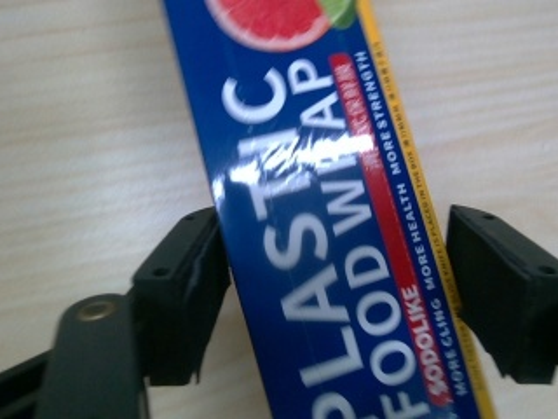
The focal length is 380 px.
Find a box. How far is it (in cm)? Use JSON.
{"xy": [363, 343], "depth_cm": 7.8}
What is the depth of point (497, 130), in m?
0.16
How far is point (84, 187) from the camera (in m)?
0.13
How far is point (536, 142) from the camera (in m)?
0.16
